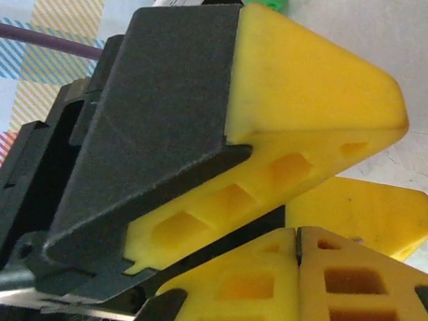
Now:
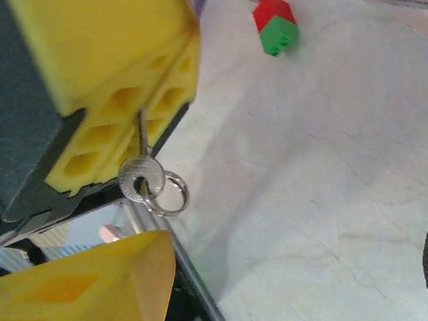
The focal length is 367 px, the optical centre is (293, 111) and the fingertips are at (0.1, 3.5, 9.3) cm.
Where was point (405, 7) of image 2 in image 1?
out of view
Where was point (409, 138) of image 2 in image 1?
[413, 124]
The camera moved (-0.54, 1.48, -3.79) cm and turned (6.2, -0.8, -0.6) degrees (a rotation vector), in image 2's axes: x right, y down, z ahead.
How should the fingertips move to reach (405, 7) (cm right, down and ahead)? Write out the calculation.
Same point in image 1: out of view, so can't triangulate
Depth by eye: about 20.4 cm
Right of the camera = (x - centre x) * depth / focal length = (405 - 293) * 20.4 / 367 = 6.2 cm
Down from the camera = (y - centre y) * depth / focal length = (7 - 111) * 20.4 / 367 = -5.8 cm
From the fingertips = (right, down, depth) - fingertips = (6.2, -5.8, 20.4) - (0.1, 3.5, 9.3) = (6.1, -9.3, 11.1) cm
Between the fingers? no
